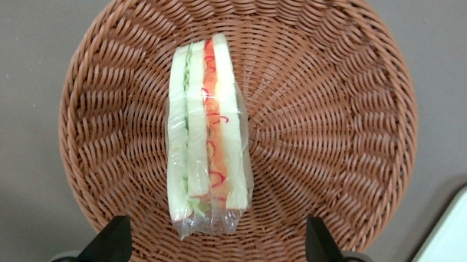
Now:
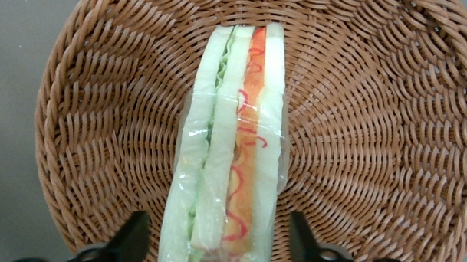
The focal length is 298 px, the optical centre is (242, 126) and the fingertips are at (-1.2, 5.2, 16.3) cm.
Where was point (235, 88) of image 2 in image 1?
[198, 88]
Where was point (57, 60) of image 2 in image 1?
[67, 105]
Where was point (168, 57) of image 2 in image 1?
[148, 82]
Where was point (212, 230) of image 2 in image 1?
[201, 182]
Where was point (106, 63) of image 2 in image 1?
[102, 98]
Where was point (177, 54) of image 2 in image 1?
[154, 77]
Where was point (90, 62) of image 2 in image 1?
[90, 100]
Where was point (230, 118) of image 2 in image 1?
[199, 109]
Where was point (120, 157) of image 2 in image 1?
[132, 170]
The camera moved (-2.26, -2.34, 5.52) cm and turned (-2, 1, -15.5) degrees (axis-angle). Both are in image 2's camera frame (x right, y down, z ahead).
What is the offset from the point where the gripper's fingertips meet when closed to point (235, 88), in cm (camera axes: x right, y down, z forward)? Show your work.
Match in image 1: (198, 88)
Lens distortion: small
Without the rotation = (198, 88) rotated by (2, -1, 15.5) degrees = (206, 66)
Disparity in x = 206 - 235 = -29 px
Pixels from centre = 206 - 242 = -36 px
Depth = (focal length × move right - pixels from centre × move ahead) / disparity = (298 × (-2.26) - (-36) × 5.52) / (-29) = (-673.48 - (-198.72)) / (-29) = -474.76 / (-29) = 16.4 cm
Right of the camera = (x - centre x) × depth / focal length = (235 - 242) × 16.4 / 298 = -0.4 cm
Down from the camera = (y - centre y) × depth / focal length = (88 - 126) × 16.4 / 298 = -2.1 cm
From the fingertips = (right, down, depth) - fingertips = (-0.4, -2.1, 16.4) - (-1.2, 5.2, 16.3) = (0.8, -7.3, 0.1) cm
Between the fingers? no
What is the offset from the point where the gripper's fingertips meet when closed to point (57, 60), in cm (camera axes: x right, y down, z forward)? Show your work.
Match in image 1: (67, 105)
Lens distortion: small, but there's too little parallax to triangulate reliably
Estimated depth ≈ 18.0 cm
Right of the camera = (x - centre x) × depth / focal length = (57 - 242) × 18.0 / 298 = -11.2 cm
Down from the camera = (y - centre y) × depth / focal length = (60 - 126) × 18.0 / 298 = -4.0 cm
From the fingertips = (right, down, depth) - fingertips = (-11.2, -4.0, 18.0) - (-1.2, 5.2, 16.3) = (-10.0, -9.2, 1.7) cm
Between the fingers? no
